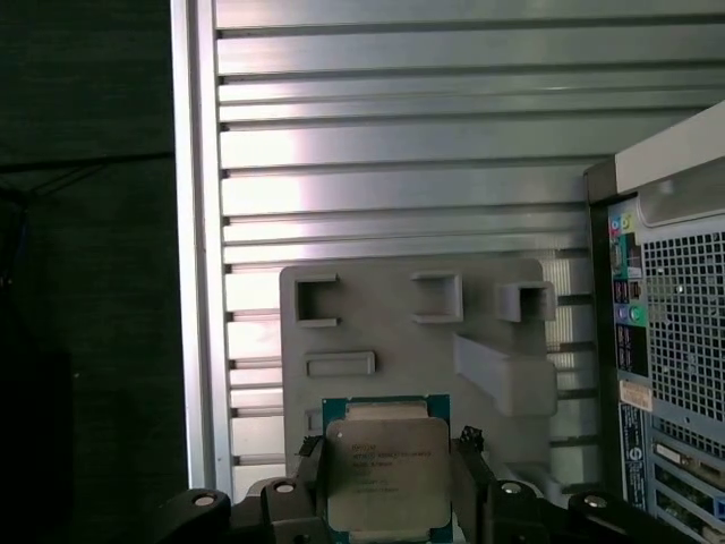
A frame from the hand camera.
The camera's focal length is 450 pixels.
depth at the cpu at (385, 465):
15.4 centimetres
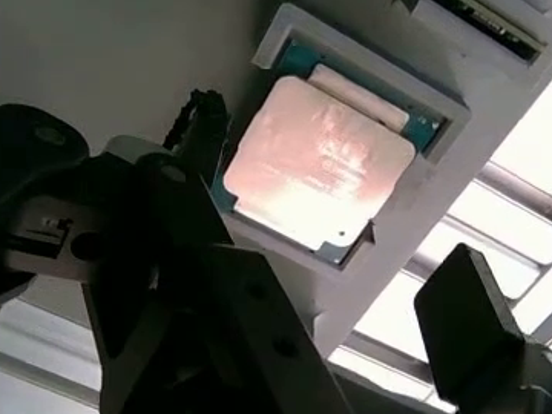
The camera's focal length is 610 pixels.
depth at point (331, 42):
15.4 centimetres
